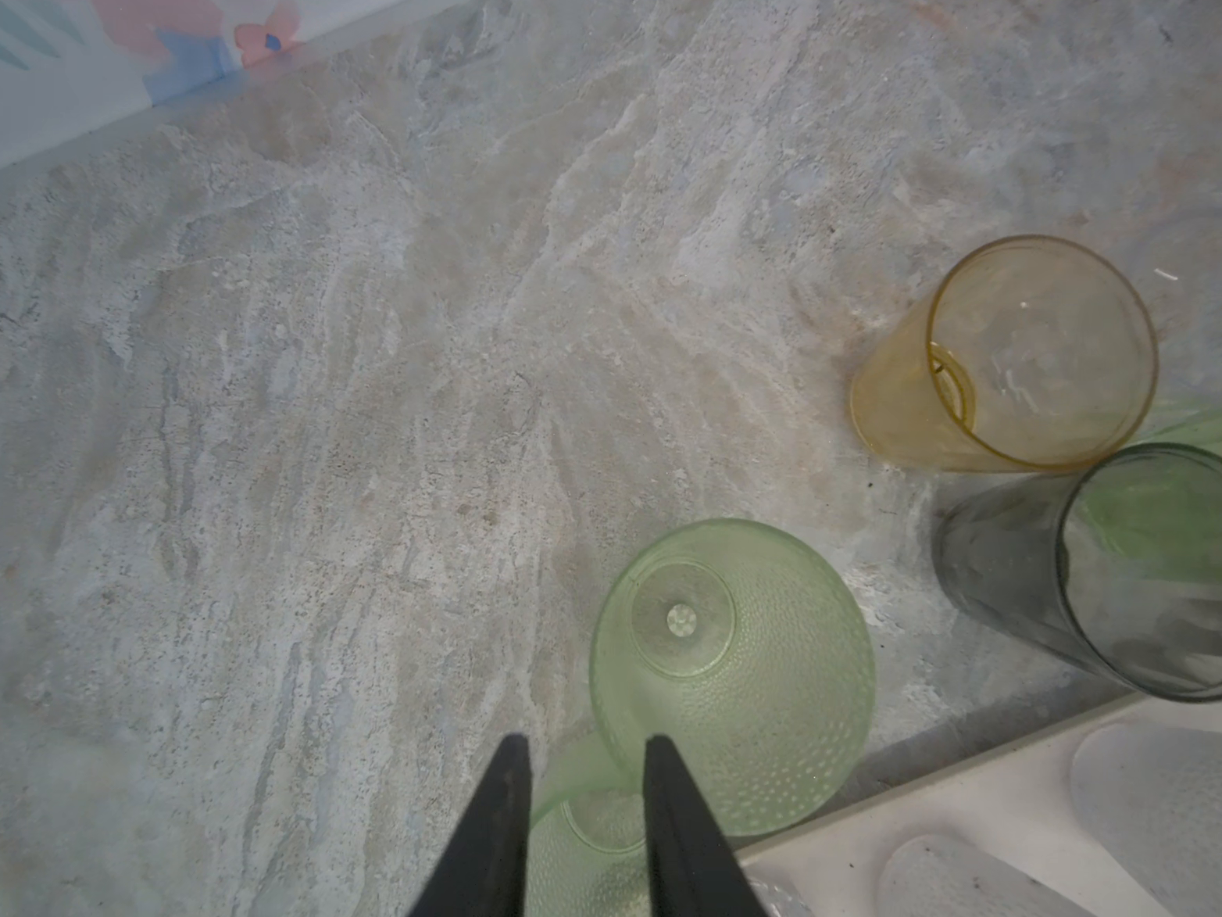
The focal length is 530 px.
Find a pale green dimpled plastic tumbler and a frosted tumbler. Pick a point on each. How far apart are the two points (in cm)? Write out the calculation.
Pale green dimpled plastic tumbler: pixel (730, 639), depth ≈ 14.6 cm
Frosted tumbler: pixel (1215, 812), depth ≈ 16.8 cm
Offset across the image ≈ 17.1 cm
Depth offset = 16.8 - 14.6 = 2.2 cm
Distance = √(offset across the image² + depth offset²) = √(17.1² + 2.2²) = 17.2 cm
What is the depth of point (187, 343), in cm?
26.5
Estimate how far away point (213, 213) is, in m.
0.273
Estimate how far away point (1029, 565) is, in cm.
17.0
